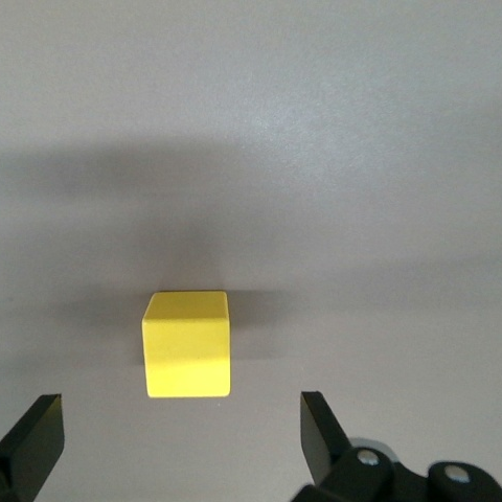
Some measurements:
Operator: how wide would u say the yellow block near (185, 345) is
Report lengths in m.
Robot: ~0.050 meters.
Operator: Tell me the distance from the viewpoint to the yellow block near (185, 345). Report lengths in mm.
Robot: ~229 millimeters.
